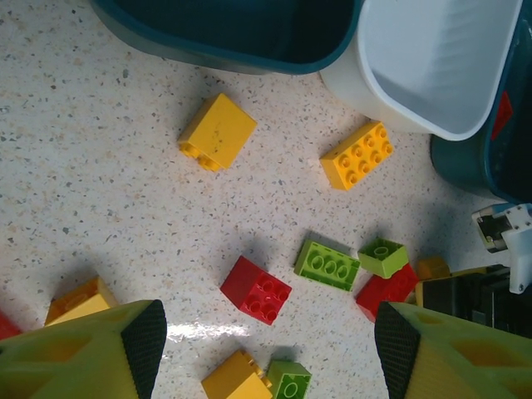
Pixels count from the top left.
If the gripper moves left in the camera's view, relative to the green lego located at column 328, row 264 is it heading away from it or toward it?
away from it
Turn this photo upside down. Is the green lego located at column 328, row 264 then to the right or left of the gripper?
left
